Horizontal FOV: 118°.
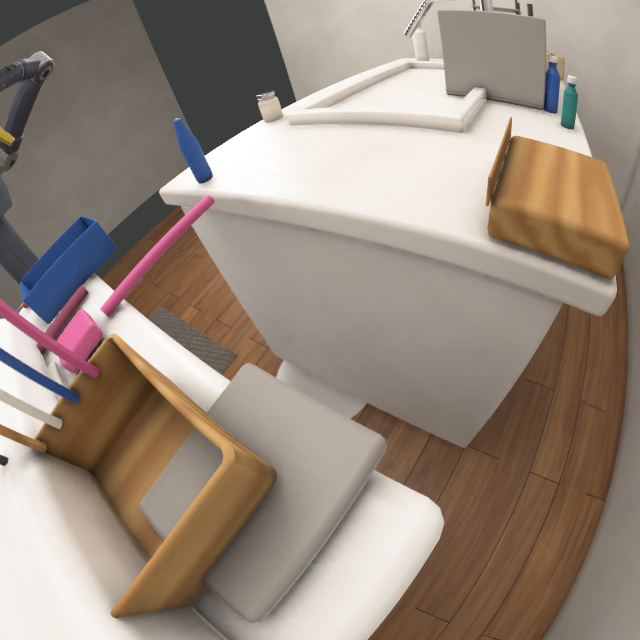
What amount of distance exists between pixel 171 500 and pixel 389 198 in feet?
1.36

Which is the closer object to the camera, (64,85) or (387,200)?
(387,200)

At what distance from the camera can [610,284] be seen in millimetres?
226

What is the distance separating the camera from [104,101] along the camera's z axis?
7.025ft

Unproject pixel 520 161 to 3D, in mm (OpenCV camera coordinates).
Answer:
(248, -196, 293)

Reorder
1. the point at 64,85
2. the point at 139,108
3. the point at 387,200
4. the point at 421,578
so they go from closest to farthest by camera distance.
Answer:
the point at 387,200, the point at 421,578, the point at 64,85, the point at 139,108

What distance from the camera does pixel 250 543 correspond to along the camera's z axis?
0.553ft

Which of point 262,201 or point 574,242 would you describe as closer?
point 574,242

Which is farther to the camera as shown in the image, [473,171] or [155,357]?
[473,171]

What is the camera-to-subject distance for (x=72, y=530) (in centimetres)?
13.5

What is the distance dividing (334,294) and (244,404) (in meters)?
0.40

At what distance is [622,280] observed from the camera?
1.08m

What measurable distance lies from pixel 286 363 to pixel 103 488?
1076 mm

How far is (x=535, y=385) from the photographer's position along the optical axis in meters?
0.97

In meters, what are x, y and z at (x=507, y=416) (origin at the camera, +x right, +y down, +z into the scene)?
(0.671, 0.345, 0.937)

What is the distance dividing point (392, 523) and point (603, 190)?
0.41 m

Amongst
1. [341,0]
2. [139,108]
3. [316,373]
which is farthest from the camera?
[139,108]

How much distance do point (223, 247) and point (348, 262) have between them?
0.38 metres

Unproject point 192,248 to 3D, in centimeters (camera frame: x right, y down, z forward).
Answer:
(-91.6, -51.4, 206.7)

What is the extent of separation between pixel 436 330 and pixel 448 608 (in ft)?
2.95

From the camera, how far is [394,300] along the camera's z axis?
51.1cm

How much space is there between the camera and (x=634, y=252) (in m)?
0.99

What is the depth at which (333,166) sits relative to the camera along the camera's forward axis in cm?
47.9
